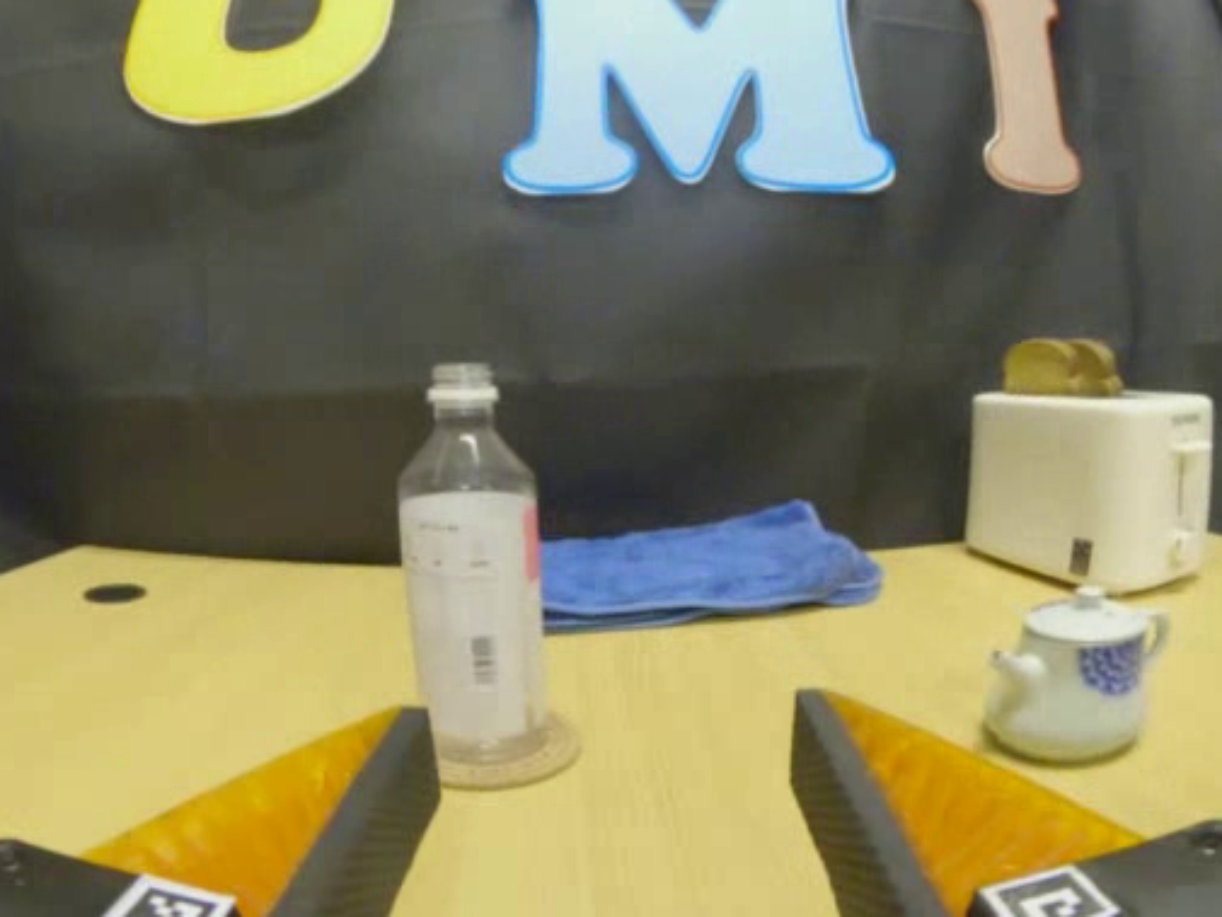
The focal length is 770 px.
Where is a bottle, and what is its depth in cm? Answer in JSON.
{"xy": [473, 584], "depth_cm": 33.9}
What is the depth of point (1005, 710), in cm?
30.1
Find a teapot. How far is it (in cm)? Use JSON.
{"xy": [1075, 676], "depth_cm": 27.6}
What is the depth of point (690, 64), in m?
0.733
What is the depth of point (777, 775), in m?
0.323
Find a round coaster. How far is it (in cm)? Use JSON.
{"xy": [511, 773], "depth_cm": 33.3}
